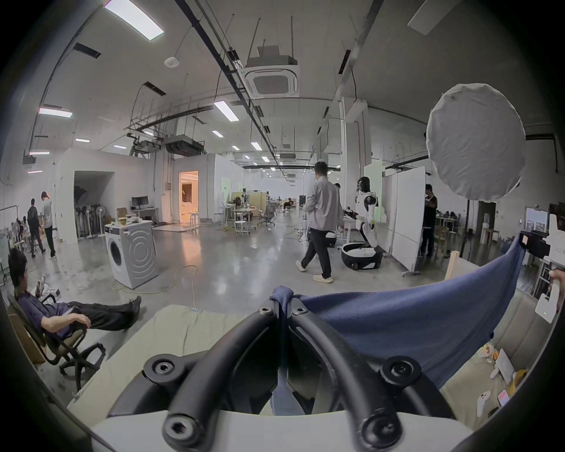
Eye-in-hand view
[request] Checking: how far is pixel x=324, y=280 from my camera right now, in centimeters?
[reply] Depth: 227.3 cm.
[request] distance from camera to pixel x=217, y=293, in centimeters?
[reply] Pixel x=217, y=293 sits about 190.5 cm away.
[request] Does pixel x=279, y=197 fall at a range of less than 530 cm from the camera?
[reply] Nope.
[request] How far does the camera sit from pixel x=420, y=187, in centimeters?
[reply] I'd say 202.9 cm.
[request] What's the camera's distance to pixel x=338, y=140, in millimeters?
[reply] Close to 6245 mm.
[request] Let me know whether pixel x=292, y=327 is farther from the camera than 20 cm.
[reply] Nope.
